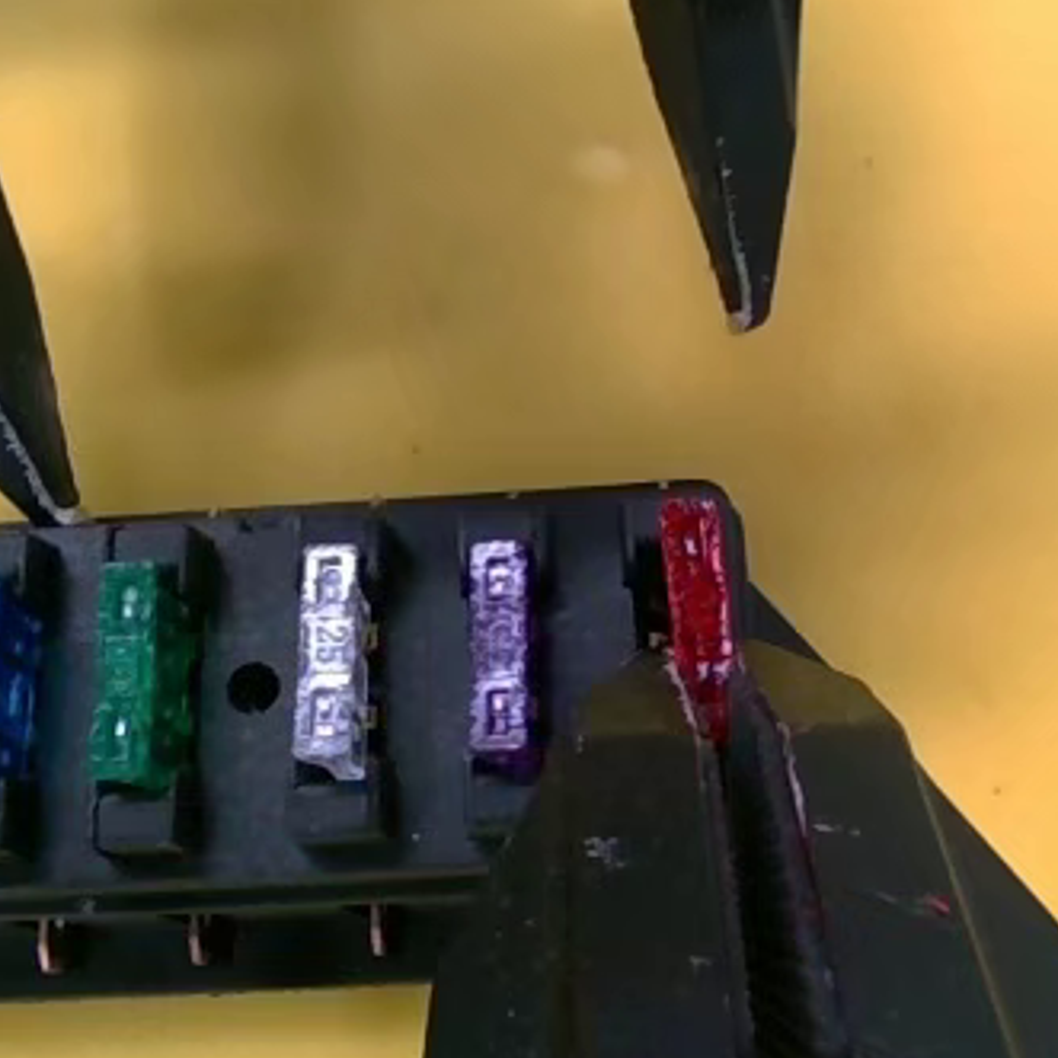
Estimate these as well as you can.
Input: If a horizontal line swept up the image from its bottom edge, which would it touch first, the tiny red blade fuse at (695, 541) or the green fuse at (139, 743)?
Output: The green fuse.
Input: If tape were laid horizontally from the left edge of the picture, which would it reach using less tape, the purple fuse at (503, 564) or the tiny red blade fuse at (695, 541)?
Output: The purple fuse.
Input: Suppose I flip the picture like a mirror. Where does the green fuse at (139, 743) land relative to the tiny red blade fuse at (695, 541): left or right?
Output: Right.
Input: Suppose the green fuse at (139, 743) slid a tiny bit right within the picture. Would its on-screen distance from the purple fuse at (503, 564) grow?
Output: No.
